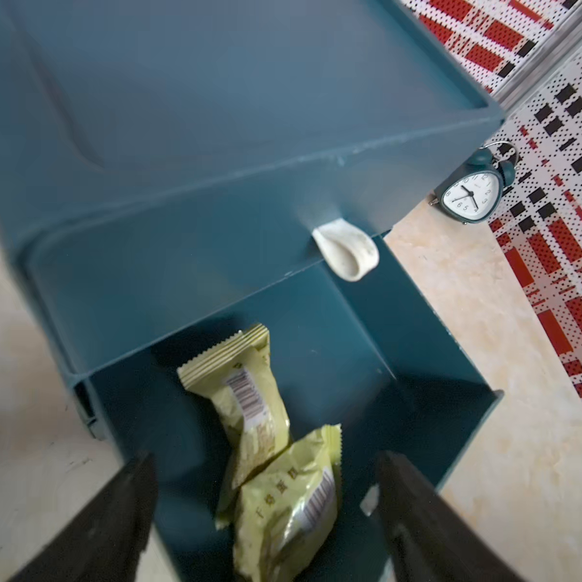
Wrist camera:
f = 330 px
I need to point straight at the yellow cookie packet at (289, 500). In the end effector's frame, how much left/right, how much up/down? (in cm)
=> right by 1.2, down by 6.1
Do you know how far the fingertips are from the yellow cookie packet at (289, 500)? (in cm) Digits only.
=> 6.9
